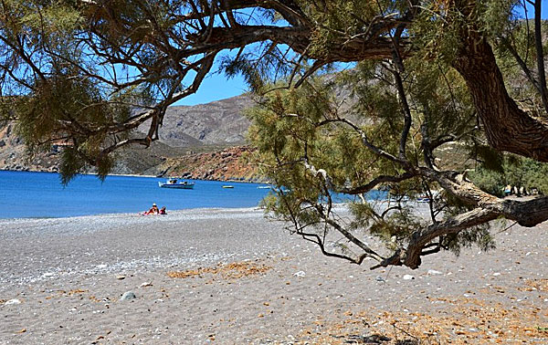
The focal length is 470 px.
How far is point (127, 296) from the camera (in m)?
6.23
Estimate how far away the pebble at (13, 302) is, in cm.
612.5
